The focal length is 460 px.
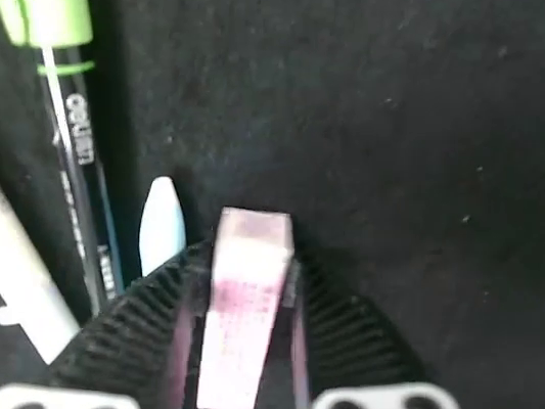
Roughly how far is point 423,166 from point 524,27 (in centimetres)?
3.5

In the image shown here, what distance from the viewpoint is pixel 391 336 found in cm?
9.6

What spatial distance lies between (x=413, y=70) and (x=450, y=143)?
0.020 m

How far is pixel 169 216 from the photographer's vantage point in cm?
11.7

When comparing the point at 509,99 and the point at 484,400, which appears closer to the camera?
the point at 509,99

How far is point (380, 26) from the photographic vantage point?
0.095 metres

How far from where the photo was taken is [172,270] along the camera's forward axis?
113 millimetres

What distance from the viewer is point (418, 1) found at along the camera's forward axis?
0.092 m

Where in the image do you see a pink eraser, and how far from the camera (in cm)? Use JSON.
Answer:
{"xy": [236, 345], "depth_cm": 12.8}

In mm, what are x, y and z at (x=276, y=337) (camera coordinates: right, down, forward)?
(1, 40, 141)

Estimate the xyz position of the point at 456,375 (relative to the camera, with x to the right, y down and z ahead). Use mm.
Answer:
(56, 52, 145)

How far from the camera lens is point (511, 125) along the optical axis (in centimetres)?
10.4

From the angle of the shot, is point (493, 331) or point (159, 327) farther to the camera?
point (493, 331)

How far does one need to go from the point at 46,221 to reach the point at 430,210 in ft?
0.332

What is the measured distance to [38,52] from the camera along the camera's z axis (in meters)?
0.093

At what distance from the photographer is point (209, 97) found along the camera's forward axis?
105mm

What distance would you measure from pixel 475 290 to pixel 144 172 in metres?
0.093
